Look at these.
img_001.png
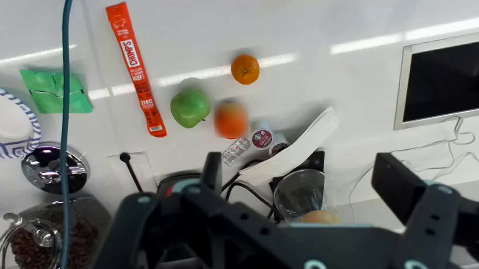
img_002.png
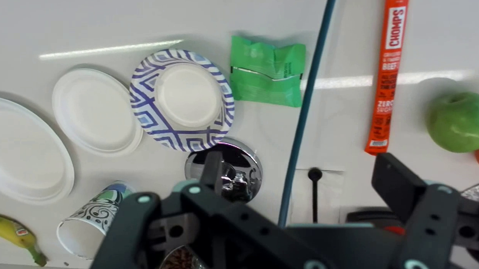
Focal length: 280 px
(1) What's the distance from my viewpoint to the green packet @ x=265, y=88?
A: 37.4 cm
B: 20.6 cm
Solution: A
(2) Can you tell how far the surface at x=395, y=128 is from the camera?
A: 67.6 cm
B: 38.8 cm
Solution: B
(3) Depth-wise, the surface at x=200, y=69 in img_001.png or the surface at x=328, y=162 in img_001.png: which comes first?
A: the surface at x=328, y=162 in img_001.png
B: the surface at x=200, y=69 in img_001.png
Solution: B
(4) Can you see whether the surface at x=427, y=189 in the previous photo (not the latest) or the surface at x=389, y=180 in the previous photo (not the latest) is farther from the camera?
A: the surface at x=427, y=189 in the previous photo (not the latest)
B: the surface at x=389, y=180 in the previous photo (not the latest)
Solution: B
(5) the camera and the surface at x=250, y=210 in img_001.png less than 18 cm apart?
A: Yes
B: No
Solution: A
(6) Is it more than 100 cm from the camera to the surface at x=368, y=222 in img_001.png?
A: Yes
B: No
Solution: B
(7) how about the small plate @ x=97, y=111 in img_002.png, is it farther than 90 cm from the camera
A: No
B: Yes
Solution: A
